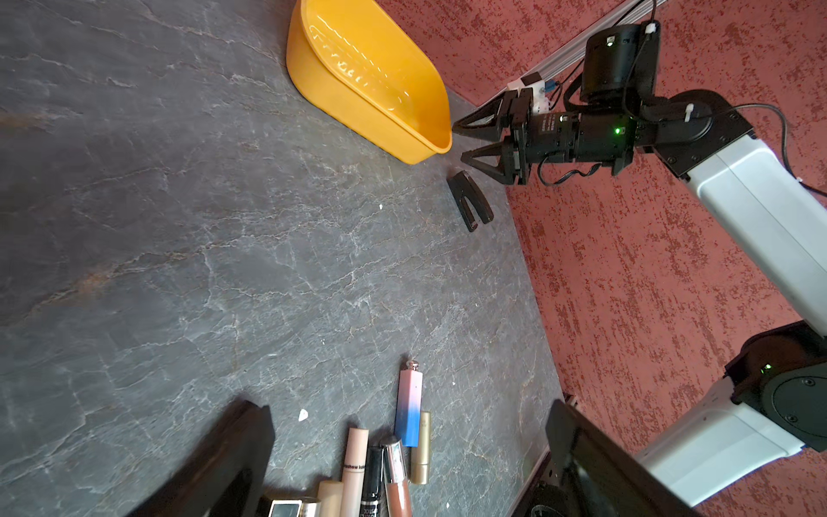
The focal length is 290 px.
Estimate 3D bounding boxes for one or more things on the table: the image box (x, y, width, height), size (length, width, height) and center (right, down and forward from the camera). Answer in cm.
pink lip gloss tube: [395, 360, 28, 87]; [7.6, 2.1, 2.0]; [-0.7, 14.9, 32.5] cm

